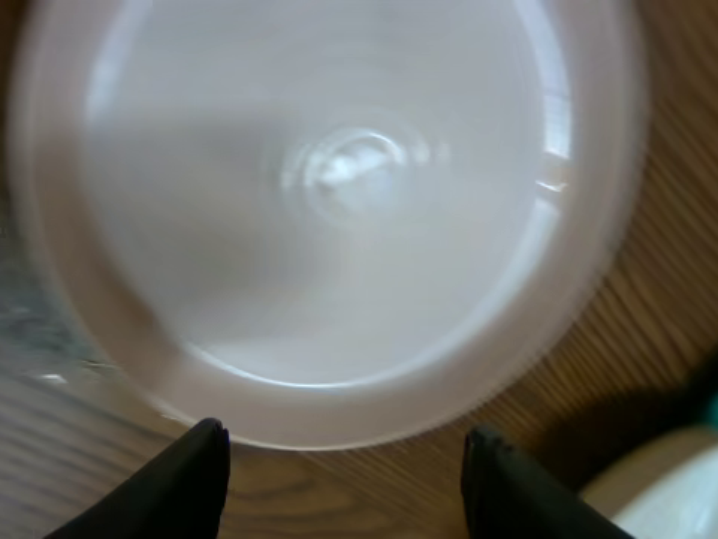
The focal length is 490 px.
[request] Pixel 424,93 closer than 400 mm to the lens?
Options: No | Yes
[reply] Yes
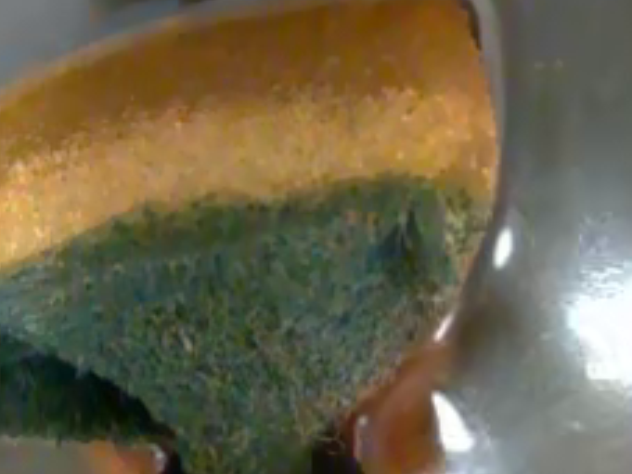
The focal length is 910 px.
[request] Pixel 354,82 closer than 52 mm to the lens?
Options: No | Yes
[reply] No
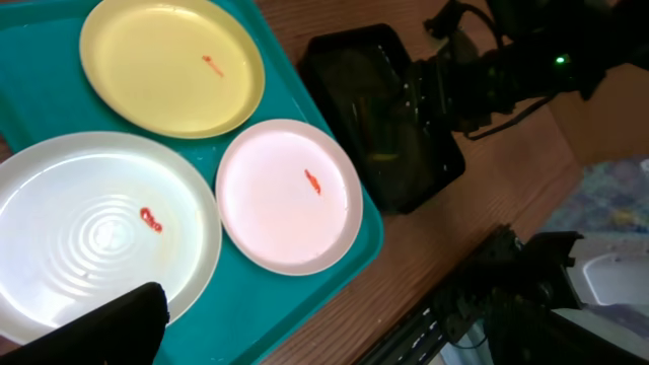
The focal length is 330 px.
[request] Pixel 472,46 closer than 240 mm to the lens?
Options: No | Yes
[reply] No
